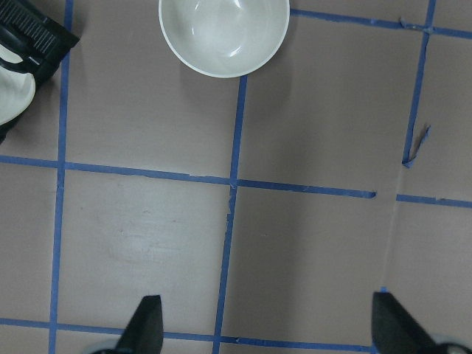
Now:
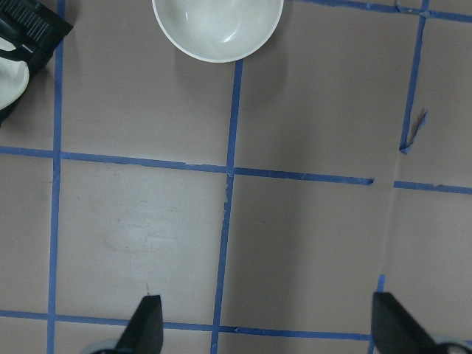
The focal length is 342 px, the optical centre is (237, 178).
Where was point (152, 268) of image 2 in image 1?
[154, 278]
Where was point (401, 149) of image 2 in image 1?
[404, 163]
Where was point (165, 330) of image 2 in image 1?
[166, 339]
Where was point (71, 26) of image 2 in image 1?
[77, 38]
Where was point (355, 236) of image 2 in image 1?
[356, 249]
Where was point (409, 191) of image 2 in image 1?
[411, 205]
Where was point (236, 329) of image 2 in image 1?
[237, 339]
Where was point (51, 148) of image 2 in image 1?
[55, 158]
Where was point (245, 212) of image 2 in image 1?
[248, 224]
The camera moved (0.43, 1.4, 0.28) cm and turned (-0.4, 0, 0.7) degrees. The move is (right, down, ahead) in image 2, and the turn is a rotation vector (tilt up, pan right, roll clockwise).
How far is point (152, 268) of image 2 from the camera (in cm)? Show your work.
In image 1: (154, 278)
Lens distortion: small
Corrected for the turn = (154, 278) rotated by (0.4, 0, -0.7) degrees = (155, 276)
Shift in y = 276 - 268 = 8 px, too small to triangulate
Depth ≈ 49.7 cm
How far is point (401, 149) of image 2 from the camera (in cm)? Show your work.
In image 1: (404, 163)
Lens distortion: small
Corrected for the turn = (404, 163) rotated by (0.4, 0, -0.7) degrees = (404, 159)
Shift in y = 159 - 149 = 10 px
Pixels from centre = 159 - 178 = -19 px
Depth = (focal length · move down - pixels from centre · move ahead) / shift = (342 · 1.4 - (-19) · 0.28) / 10 = (478.8 - (-5.32)) / 10 = 484.12 / 10 = 48.4 cm
